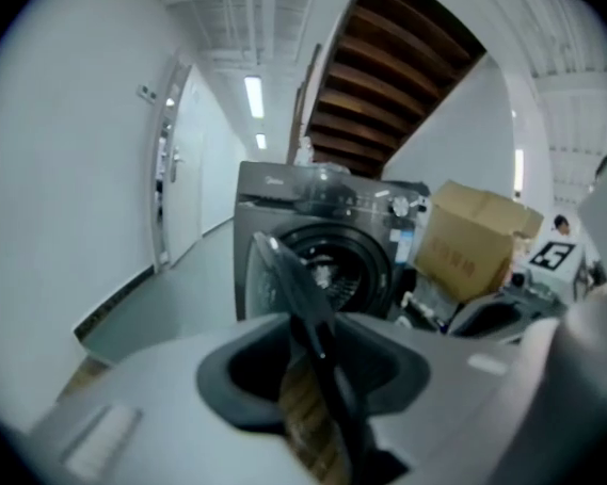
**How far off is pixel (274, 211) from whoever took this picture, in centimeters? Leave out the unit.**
42.3

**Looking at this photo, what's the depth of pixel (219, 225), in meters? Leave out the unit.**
3.076

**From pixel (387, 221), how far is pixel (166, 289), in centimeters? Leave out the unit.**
153.5

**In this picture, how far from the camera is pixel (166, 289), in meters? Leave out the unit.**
1.046

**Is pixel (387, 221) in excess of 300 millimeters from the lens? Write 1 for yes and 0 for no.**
1

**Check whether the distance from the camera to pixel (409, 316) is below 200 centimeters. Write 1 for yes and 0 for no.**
1

